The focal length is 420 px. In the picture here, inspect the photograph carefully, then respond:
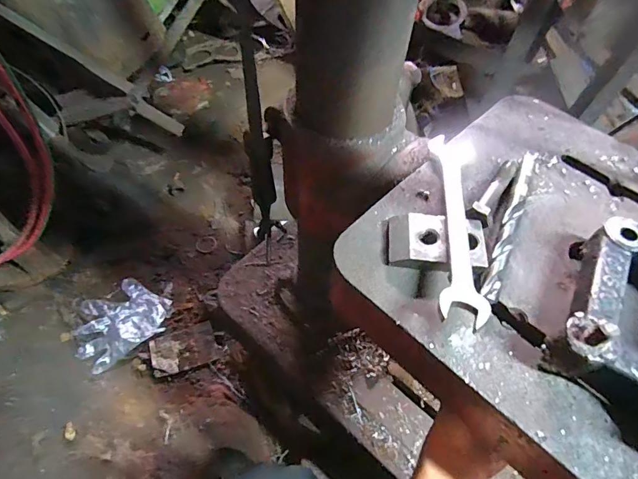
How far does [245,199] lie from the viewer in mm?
1251

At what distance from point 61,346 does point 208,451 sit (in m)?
0.422

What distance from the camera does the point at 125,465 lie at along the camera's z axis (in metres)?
0.821

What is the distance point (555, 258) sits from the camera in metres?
0.340

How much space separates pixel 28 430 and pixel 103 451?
0.166m

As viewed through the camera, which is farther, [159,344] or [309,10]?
[309,10]

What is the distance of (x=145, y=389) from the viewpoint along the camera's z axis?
2.963 ft

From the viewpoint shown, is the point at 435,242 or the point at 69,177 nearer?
the point at 435,242

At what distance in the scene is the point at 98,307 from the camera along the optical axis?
38.95 inches

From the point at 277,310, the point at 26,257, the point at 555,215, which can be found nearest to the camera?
the point at 555,215

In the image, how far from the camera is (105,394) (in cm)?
90.1

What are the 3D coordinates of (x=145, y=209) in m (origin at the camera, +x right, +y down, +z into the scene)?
(-0.497, -0.087, 1.185)

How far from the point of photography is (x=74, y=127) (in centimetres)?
115.3

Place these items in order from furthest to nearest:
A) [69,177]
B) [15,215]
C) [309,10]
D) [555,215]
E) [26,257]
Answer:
1. [309,10]
2. [15,215]
3. [69,177]
4. [26,257]
5. [555,215]

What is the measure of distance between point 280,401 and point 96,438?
16.43 inches

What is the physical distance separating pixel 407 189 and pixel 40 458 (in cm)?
91.2

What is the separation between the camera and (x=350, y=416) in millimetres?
643

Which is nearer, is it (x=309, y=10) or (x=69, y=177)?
(x=69, y=177)

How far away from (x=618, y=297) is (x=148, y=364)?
0.893 metres

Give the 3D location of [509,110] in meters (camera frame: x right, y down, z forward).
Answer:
(0.194, -0.132, 0.439)

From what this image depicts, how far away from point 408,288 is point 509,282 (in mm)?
77

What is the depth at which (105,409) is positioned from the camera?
34.94 inches

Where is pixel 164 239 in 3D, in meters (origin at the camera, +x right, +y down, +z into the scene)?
(-0.431, 0.001, 1.152)
